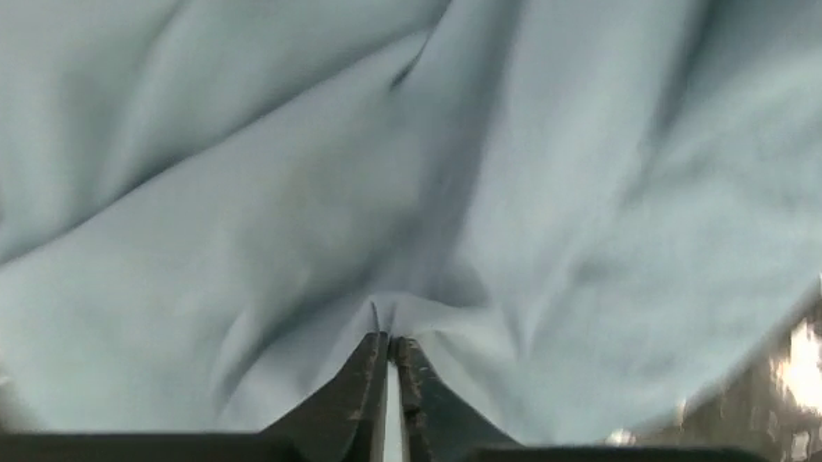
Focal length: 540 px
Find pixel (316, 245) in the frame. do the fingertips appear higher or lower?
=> lower
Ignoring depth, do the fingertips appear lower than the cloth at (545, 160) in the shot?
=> yes
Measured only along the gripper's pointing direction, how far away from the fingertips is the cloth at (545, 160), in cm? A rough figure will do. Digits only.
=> 7
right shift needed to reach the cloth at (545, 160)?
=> yes
